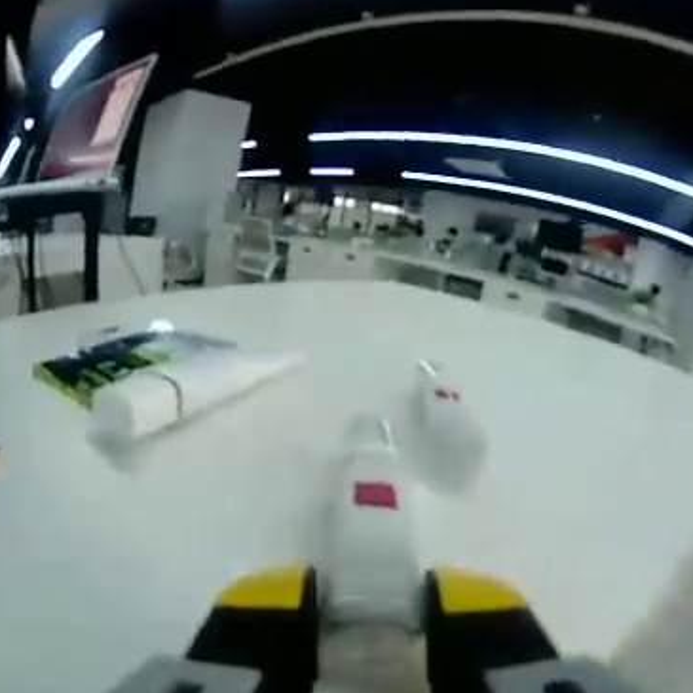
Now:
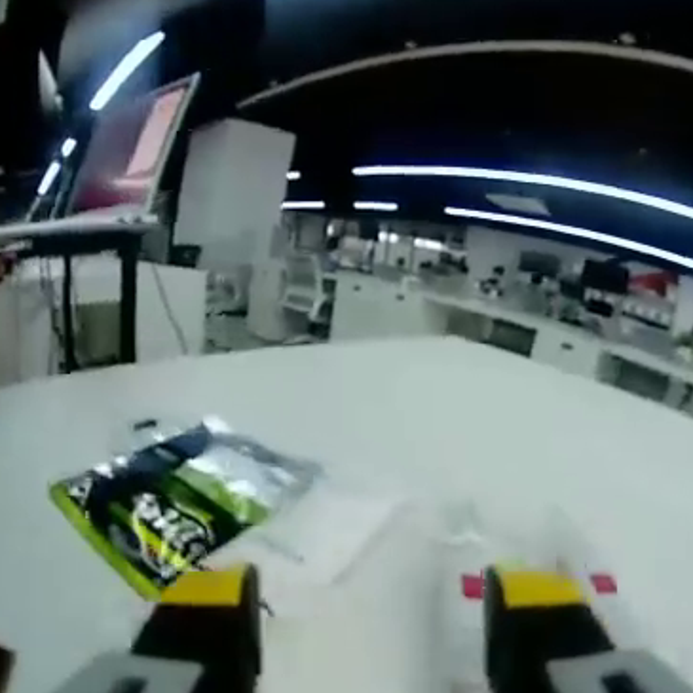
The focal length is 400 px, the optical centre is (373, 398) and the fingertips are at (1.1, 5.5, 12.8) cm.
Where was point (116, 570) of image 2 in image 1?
[85, 405]
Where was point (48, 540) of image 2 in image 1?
[31, 399]
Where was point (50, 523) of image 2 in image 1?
[32, 390]
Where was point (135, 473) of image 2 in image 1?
[100, 354]
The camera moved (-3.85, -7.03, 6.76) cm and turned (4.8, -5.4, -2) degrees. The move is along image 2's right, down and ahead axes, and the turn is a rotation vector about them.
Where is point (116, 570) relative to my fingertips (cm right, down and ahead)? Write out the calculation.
Same point in image 1: (85, 405)
Lens distortion: too large to triangulate
Depth by eye ≈ 15.3 cm
Right of the camera ≈ -12.6 cm
Down from the camera ≈ 8.5 cm
Offset = (right, down, depth) − fingertips = (-12.6, 8.5, 15.3) − (1.1, 5.5, 12.8) = (-13.7, 3.0, 2.5) cm
If I closed now, would that point be between the fingertips? no
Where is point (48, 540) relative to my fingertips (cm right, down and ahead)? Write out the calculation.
Same point in image 1: (31, 399)
Lens distortion: too large to triangulate
Depth by eye ≈ 15.3 cm
Right of the camera ≈ -17.7 cm
Down from the camera ≈ 7.7 cm
Offset = (right, down, depth) − fingertips = (-17.7, 7.7, 15.3) − (1.1, 5.5, 12.8) = (-18.8, 2.2, 2.5) cm
If I closed now, would that point be between the fingertips? no
